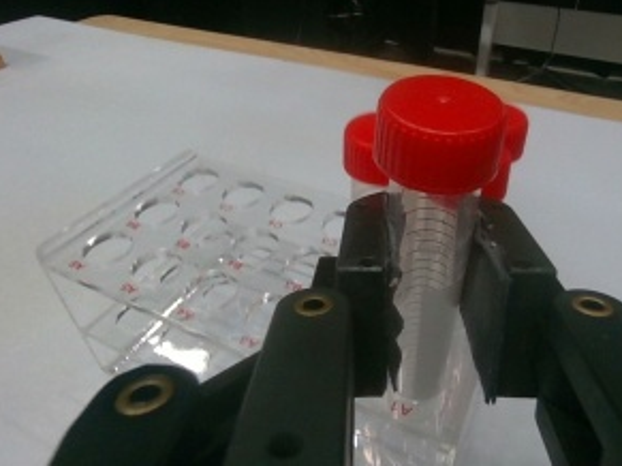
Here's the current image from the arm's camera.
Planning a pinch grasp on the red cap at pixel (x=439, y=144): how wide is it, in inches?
Best guess: 0.7 inches.
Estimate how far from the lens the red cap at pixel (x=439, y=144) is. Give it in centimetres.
Roughly 6.7 centimetres.
